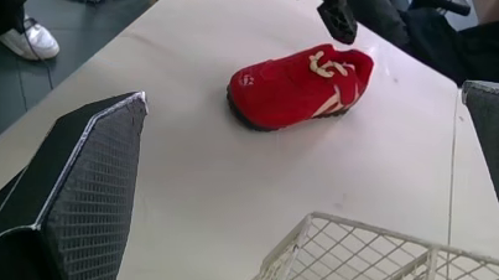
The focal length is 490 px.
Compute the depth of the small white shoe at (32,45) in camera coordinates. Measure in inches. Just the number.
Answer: 50.9
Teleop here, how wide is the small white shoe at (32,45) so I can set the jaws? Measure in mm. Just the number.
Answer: 119
